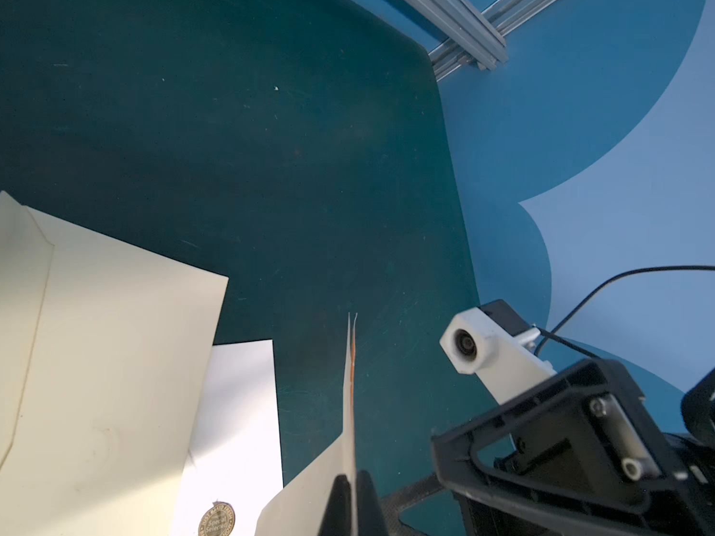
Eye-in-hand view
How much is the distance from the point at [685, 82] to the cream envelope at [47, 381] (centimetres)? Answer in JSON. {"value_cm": 64.8}
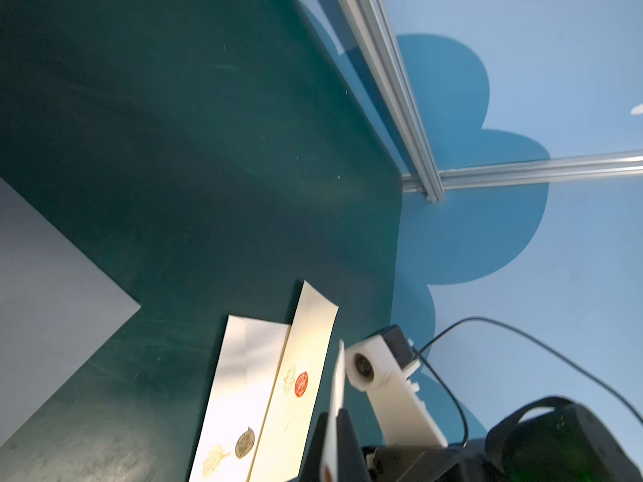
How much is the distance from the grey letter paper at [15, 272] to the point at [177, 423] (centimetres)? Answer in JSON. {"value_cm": 14.0}
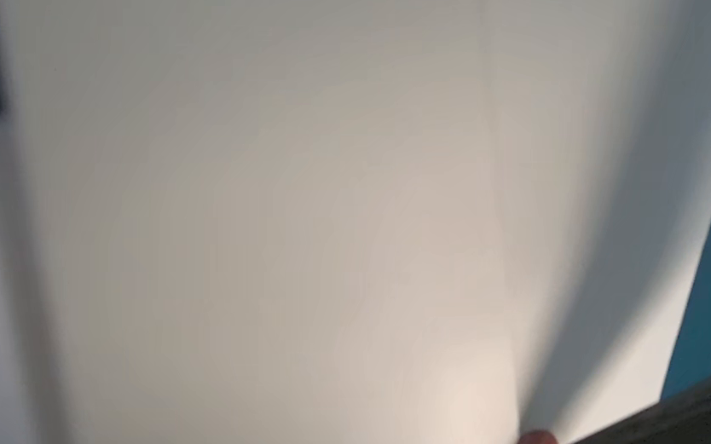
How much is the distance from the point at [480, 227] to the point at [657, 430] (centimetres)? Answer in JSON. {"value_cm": 3.5}
